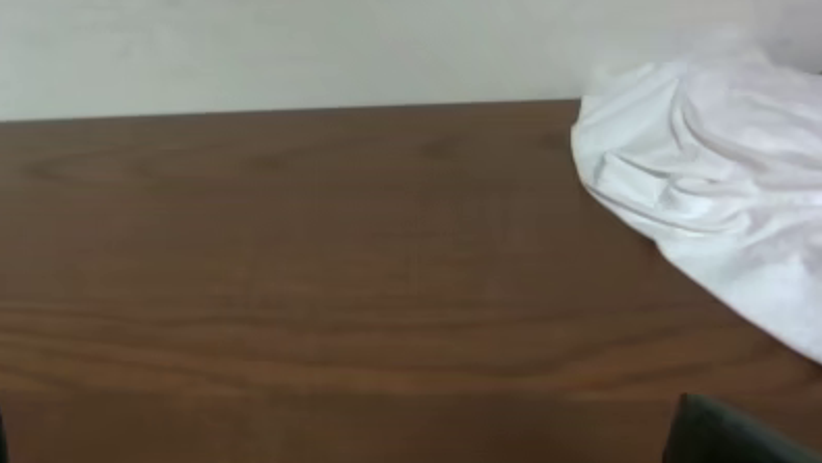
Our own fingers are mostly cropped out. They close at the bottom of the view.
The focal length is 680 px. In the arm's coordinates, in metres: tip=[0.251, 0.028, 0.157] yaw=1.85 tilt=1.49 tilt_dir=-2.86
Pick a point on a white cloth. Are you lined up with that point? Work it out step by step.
White cloth: at (802, 206)
Spot straight below the gripper: below the picture
Gap right in the picture ~ 0.240 m
Gap up in the picture ~ 0.250 m
Picture right, in the arm's axes = (cos(yaw), sin(yaw)) = (cos(1.85), sin(1.85)) = (-0.276, 0.961)
Picture up, in the arm's axes = (-sin(yaw), cos(yaw)) = (-0.961, -0.276)
Move = gap right * picture right + gap up * picture up = 0.240 * (-0.276, 0.961) + 0.250 * (-0.961, -0.276) = (-0.306, 0.162) m
New position = tip + move = (0.251, 0.028) + (-0.306, 0.162) = (-0.055, 0.190) m
Distance to move = sqrt((-0.306)**2 + 0.162**2) = 0.346 m
Lined up (within 0.02 m)? 0.346 >= 0.02, so no
